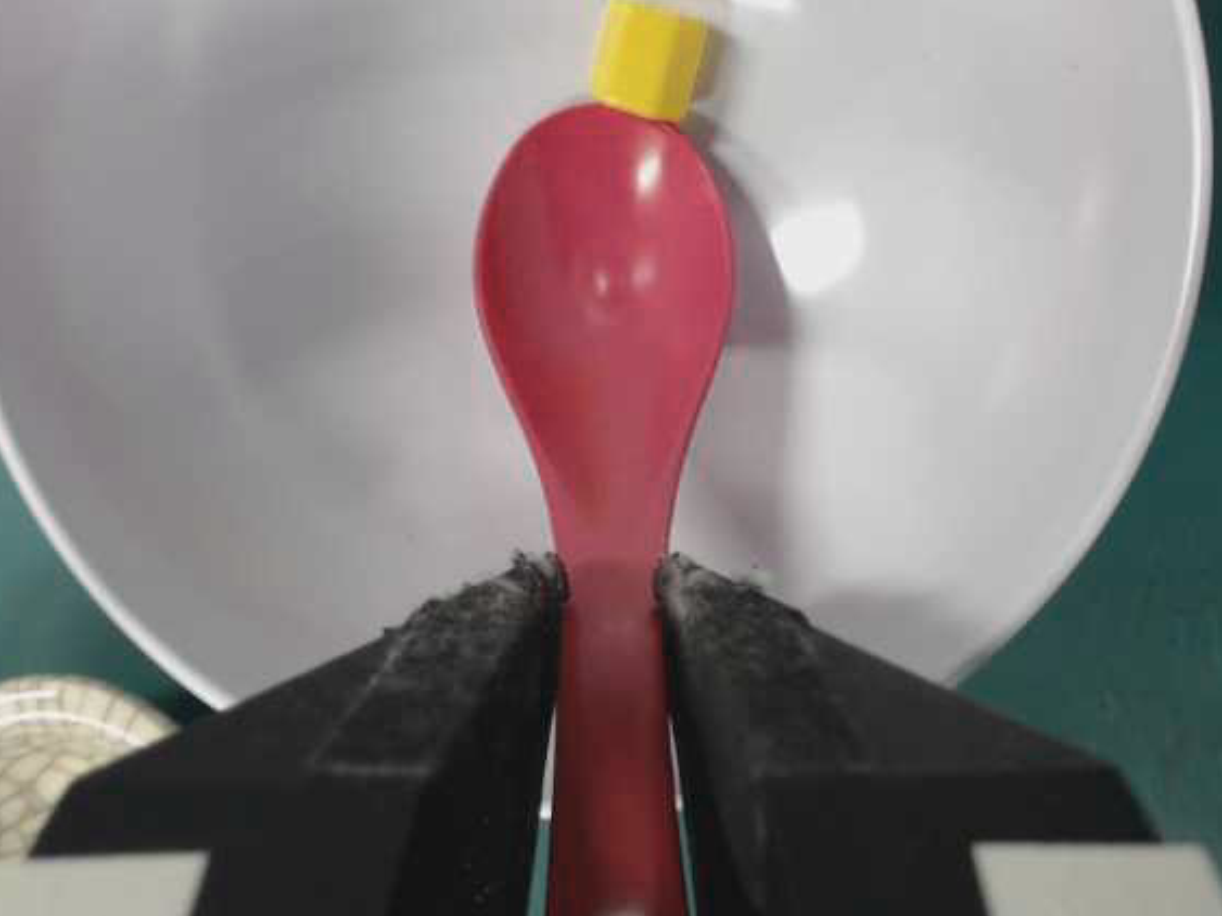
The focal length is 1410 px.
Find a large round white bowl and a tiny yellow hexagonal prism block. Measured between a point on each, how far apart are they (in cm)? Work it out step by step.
Large round white bowl: at (213, 322), depth ≈ 21.1 cm
Tiny yellow hexagonal prism block: at (650, 53), depth ≈ 20.1 cm
Gap across the image ≈ 7.5 cm
Depth gap = 21.1 − 20.1 = 1.0 cm
Total distance = √(gap across the image² + depth gap²) = √(7.5² + 1.0²) = 7.6 cm
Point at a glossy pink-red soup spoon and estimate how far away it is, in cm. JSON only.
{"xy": [604, 322], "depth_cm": 19.4}
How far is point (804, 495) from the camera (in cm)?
20.8
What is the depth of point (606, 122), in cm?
20.3
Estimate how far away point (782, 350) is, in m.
0.217
